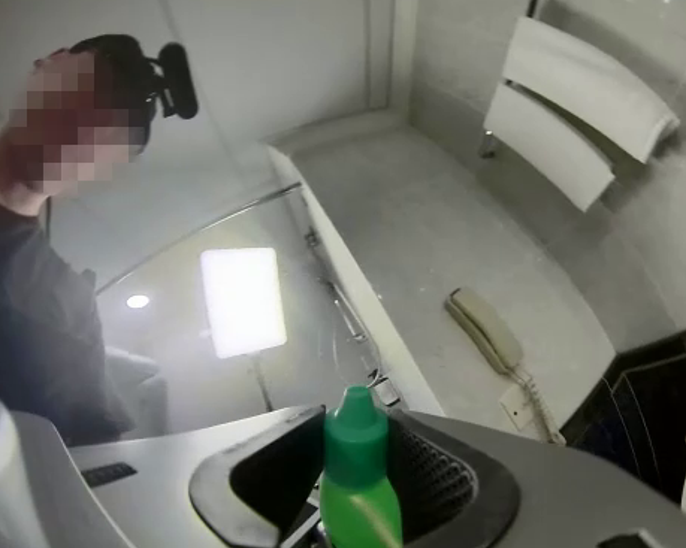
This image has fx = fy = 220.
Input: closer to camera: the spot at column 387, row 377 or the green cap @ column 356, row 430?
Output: The green cap @ column 356, row 430
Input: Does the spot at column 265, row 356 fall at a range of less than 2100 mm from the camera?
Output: Yes
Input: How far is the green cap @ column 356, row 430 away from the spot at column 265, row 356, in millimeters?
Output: 1098 mm
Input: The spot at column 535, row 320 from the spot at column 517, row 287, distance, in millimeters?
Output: 101 mm
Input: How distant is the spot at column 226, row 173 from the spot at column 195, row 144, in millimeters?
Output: 181 mm
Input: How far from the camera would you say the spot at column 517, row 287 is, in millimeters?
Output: 515 mm
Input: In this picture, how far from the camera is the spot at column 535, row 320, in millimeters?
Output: 466 mm
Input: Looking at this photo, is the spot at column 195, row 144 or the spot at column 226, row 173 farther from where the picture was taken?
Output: The spot at column 226, row 173
